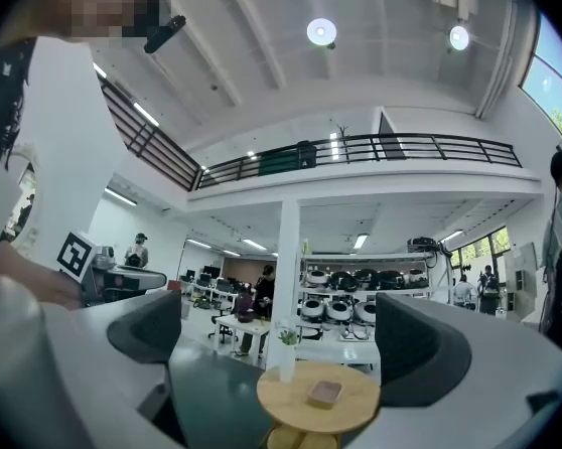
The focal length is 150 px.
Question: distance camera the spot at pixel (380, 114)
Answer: 276 centimetres.

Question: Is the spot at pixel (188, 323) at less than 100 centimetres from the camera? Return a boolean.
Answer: False

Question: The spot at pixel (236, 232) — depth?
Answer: 462 centimetres.

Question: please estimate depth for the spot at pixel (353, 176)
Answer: 190 centimetres.

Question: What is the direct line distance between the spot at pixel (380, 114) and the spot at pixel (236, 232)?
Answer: 505 centimetres.

